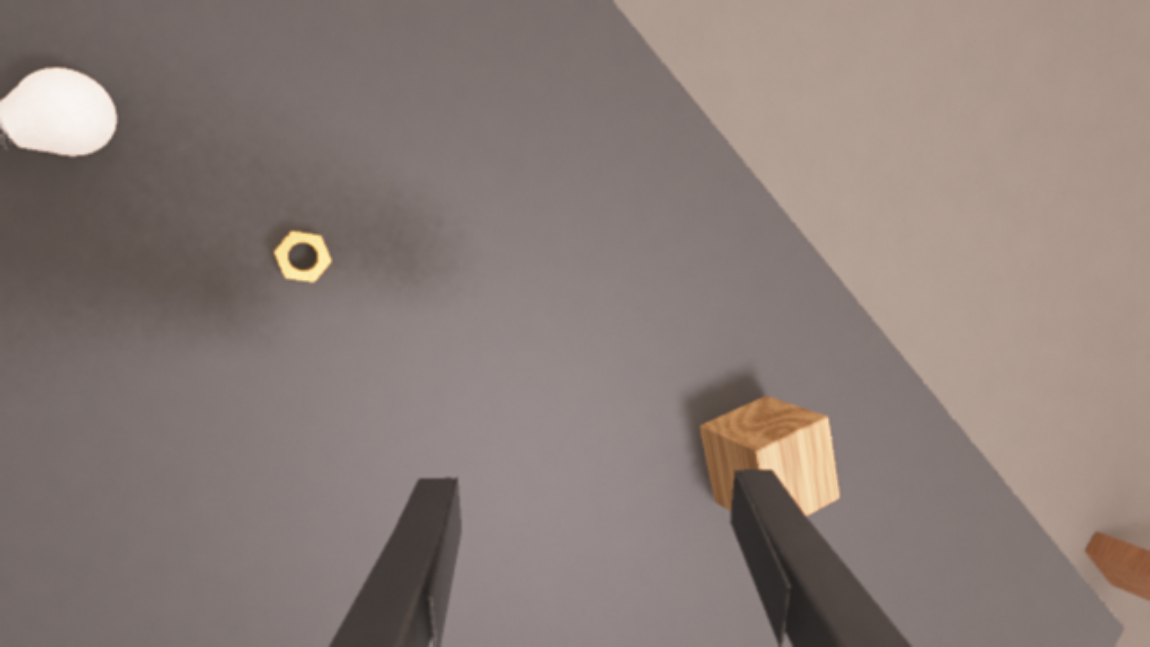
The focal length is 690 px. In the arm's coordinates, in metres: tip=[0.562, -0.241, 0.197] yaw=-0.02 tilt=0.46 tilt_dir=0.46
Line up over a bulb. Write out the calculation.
Bulb: at (56, 114)
Going straight down, the gripper lands at: (462, 393)
Offset right in the picture ~ -0.120 m
Offset up in the picture ~ 0.102 m
Picture right, in the arm's axes = (cos(yaw), sin(yaw)) = (cos(-0.02), sin(-0.02)) = (1.000, -0.020)
Picture up, in the arm's axes = (-sin(yaw), cos(yaw)) = (0.020, 1.000)
Move = offset right * picture right + offset up * picture up = -0.120 * (1.000, -0.020) + 0.102 * (0.020, 1.000) = (-0.118, 0.104) m
New position = tip + move = (0.562, -0.241) + (-0.118, 0.104) = (0.444, -0.137) m
Distance to move = sqrt((-0.118)**2 + 0.104**2) = 0.157 m
Lined up before the move (within 0.02 m)? 0.157 >= 0.02, so no
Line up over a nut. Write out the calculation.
Nut: at (309, 272)
Going straight down, the gripper lands at: (462, 393)
Offset right in the picture ~ -0.055 m
Offset up in the picture ~ 0.053 m
Picture right, in the arm's axes = (cos(yaw), sin(yaw)) = (cos(-0.02), sin(-0.02)) = (1.000, -0.020)
Picture up, in the arm's axes = (-sin(yaw), cos(yaw)) = (0.020, 1.000)
Move = offset right * picture right + offset up * picture up = -0.055 * (1.000, -0.020) + 0.053 * (0.020, 1.000) = (-0.054, 0.054) m
New position = tip + move = (0.562, -0.241) + (-0.054, 0.054) = (0.508, -0.187) m
Distance to move = sqrt((-0.054)**2 + 0.054**2) = 0.076 m
Lined up before the move (within 0.02 m)? 0.076 >= 0.02, so no
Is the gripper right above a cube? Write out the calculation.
Cube: at (773, 446)
Going straight down, the gripper lands at: (462, 393)
Offset right in the picture ~ 0.127 m
Offset up in the picture ~ -0.030 m
Picture right, in the arm's axes = (cos(yaw), sin(yaw)) = (cos(-0.02), sin(-0.02)) = (1.000, -0.020)
Picture up, in the arm's axes = (-sin(yaw), cos(yaw)) = (0.020, 1.000)
Move = offset right * picture right + offset up * picture up = 0.127 * (1.000, -0.020) + (-0.030) * (0.020, 1.000) = (0.126, -0.033) m
New position = tip + move = (0.562, -0.241) + (0.126, -0.033) = (0.688, -0.274) m
Distance to move = sqrt(0.126**2 + (-0.033)**2) = 0.130 m
Lined up (within 0.02 m)? 0.130 >= 0.02, so no
